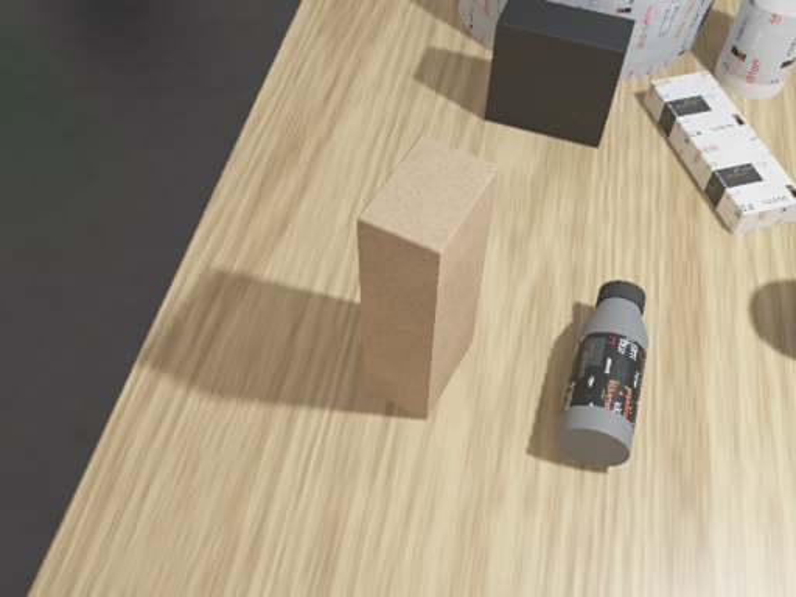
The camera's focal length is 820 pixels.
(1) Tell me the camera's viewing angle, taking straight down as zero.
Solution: Approx. 36°
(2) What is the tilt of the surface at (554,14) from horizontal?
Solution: Approx. 0°
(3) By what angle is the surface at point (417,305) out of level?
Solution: Approx. 90°
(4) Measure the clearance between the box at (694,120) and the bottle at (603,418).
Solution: Approx. 11.0 cm
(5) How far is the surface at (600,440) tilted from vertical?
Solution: Approx. 1°
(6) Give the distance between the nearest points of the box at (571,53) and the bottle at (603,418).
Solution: Approx. 15.3 cm
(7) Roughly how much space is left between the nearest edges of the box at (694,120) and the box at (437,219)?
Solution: Approx. 21.3 cm
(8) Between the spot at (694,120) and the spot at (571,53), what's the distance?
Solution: Approx. 11.9 cm
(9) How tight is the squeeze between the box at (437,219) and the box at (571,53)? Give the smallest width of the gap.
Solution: Approx. 19.8 cm
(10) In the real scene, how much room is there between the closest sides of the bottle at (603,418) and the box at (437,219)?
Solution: Approx. 6.3 cm
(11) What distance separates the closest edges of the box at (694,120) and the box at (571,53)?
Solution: Approx. 3.5 cm
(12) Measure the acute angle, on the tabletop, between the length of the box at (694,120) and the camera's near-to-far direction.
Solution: Approx. 16°
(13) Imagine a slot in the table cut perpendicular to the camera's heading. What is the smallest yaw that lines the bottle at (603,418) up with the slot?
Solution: Approx. 72°
